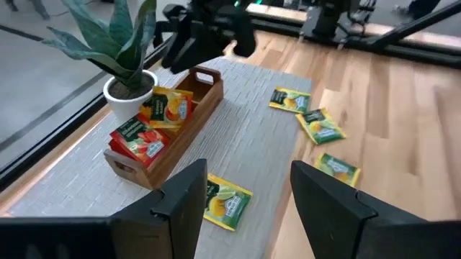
If you push the red strawberry packet at (142,141) sideways from its right side, as seen from the camera, does it move toward the gripper or away from the gripper?
1) away from the gripper
2) toward the gripper
Answer: 1) away from the gripper
If you read the image row by row starting at the top edge, which of the yellow-green tea packet at (227,197) or the red strawberry packet at (142,141) comes up first?
1) the red strawberry packet
2) the yellow-green tea packet
Answer: 1) the red strawberry packet
If the white pot at (125,107) were knocked straight sideways toward the farther of the photo's left and right edges, which edge would it head for, right or left?
1) right
2) left
Answer: 1) right
If a detector's box slid from the red strawberry packet at (142,141) onto the yellow-green tea packet at (227,197) by mistake, did it slide left or right?
1) left
2) right
Answer: 2) right
Pushed sideways the long way to the frame's border, which border does the white pot at (125,107) hit, right or left?
1) left
2) right
Answer: 2) right
